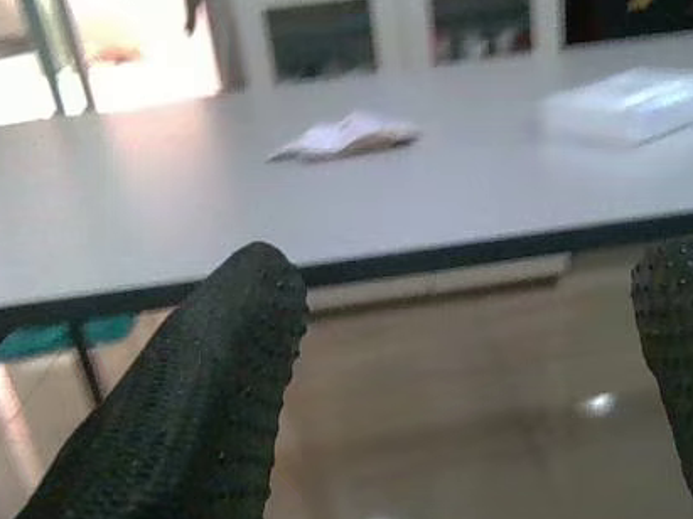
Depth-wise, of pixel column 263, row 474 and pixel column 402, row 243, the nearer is pixel column 263, row 474.
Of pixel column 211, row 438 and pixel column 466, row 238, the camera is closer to pixel column 211, row 438.
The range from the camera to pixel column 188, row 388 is 69 mm.
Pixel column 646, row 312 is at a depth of 96 mm.
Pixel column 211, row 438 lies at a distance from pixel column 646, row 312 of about 64 mm.
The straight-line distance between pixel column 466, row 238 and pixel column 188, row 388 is 357 mm.
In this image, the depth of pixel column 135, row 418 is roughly 67 mm.
